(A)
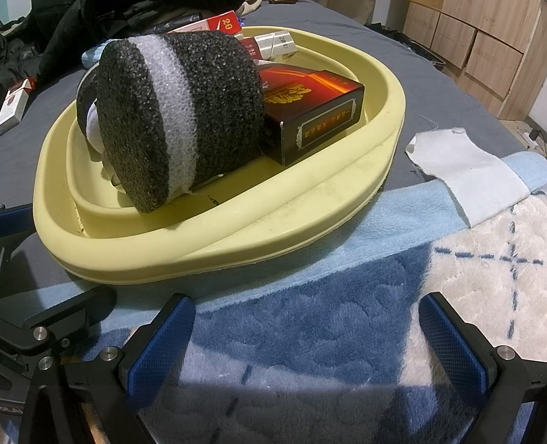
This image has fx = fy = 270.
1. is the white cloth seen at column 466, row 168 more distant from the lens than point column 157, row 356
yes
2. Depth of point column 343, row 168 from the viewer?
about 10.7 cm
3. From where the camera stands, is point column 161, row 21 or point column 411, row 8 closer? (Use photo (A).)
point column 161, row 21
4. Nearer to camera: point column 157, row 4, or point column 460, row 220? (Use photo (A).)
point column 460, row 220
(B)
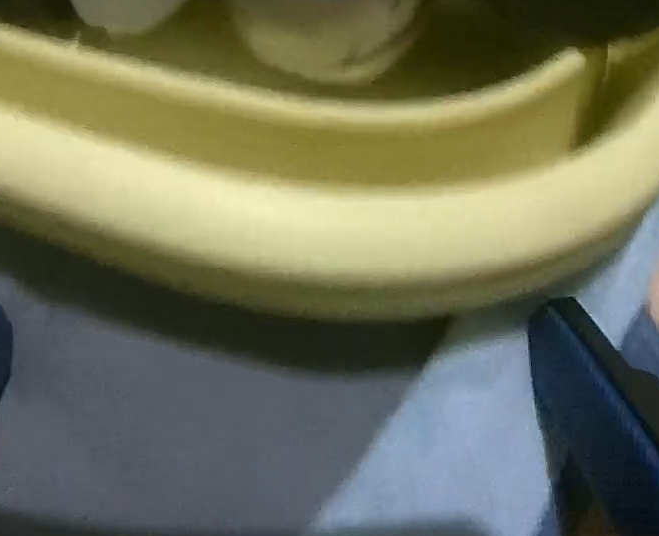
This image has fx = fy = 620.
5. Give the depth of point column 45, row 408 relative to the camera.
about 10.1 cm
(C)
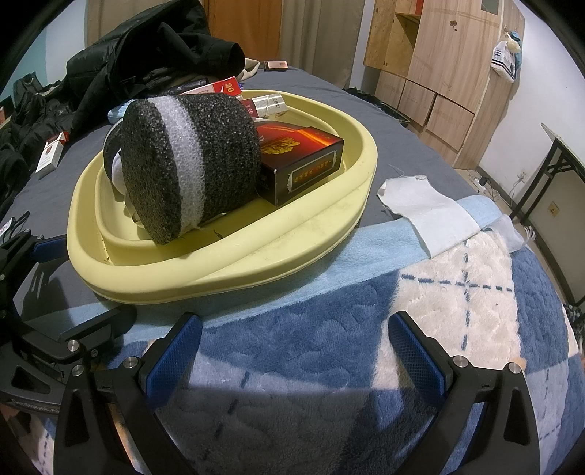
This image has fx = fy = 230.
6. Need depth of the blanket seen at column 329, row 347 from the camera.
about 9.9 cm
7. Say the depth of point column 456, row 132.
about 118.6 cm
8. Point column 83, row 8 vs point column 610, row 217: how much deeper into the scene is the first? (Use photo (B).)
about 2.0 cm
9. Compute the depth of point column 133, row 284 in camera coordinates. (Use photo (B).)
about 11.4 cm
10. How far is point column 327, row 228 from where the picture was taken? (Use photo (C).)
about 10.0 cm
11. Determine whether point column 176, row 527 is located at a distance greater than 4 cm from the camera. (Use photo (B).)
yes
